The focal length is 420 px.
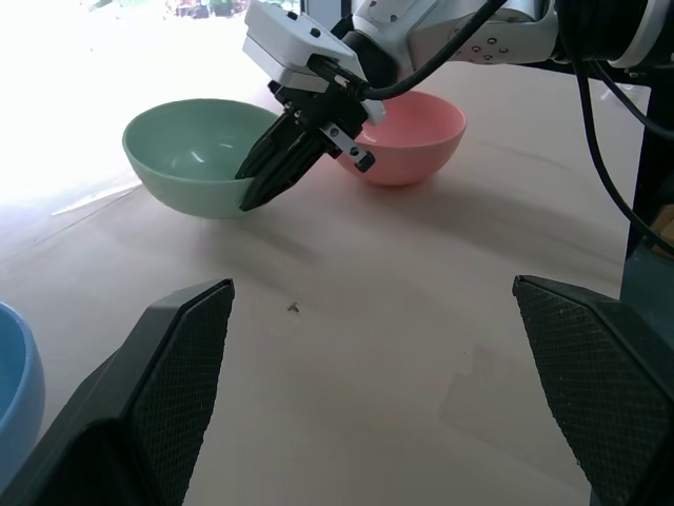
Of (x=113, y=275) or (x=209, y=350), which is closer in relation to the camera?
(x=209, y=350)

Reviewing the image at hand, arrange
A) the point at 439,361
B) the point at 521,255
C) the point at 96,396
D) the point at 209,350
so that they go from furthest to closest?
the point at 521,255 → the point at 439,361 → the point at 209,350 → the point at 96,396

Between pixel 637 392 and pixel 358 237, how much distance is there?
26.5 cm

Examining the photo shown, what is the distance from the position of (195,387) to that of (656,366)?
0.075 metres

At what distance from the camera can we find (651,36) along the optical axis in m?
0.251

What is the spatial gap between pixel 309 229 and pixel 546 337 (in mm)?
253

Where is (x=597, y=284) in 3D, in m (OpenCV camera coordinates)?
(0.188, 0.021, 0.296)

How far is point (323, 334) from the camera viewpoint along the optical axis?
9.92 inches

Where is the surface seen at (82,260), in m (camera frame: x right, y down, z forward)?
(-0.187, 0.004, 0.303)

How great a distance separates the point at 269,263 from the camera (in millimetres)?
298

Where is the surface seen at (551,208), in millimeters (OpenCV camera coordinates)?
(189, -41, 363)

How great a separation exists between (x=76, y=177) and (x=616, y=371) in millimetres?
454

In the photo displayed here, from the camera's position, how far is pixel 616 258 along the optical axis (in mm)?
319

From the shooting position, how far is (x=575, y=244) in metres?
0.330

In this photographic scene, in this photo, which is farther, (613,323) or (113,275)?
(113,275)

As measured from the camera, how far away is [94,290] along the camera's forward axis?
0.917 ft

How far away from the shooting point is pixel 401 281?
11.33 inches

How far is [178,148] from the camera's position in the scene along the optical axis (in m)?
0.355

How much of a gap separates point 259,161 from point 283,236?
0.059 metres

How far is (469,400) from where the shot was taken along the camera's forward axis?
0.724 ft

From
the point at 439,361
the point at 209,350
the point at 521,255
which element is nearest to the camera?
the point at 209,350

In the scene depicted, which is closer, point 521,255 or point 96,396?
point 96,396

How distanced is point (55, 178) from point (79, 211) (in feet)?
0.255
